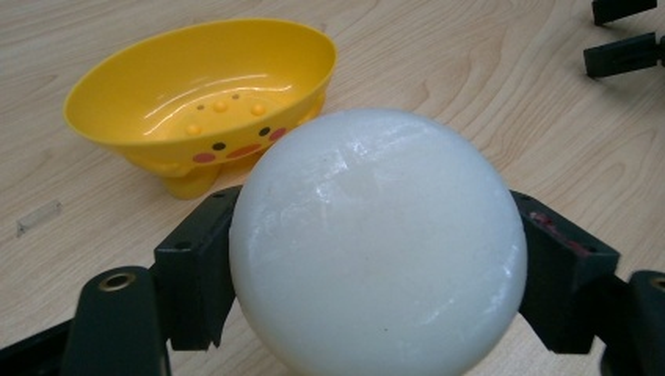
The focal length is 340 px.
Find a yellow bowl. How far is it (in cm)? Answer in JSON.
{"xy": [190, 101], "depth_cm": 18.7}
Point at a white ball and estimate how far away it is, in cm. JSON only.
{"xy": [380, 245], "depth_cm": 6.6}
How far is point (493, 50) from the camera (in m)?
0.27
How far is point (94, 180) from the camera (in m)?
0.19
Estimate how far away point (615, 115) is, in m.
0.24
